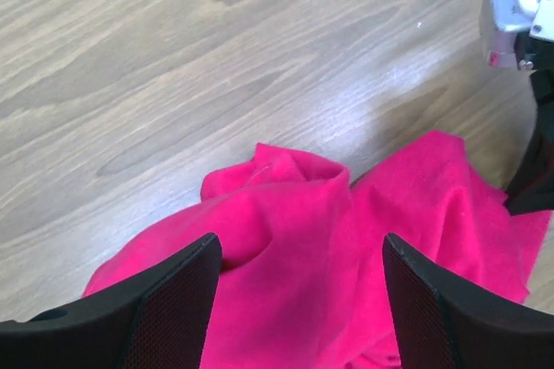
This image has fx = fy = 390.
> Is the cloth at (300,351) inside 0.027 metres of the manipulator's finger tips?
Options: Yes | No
No
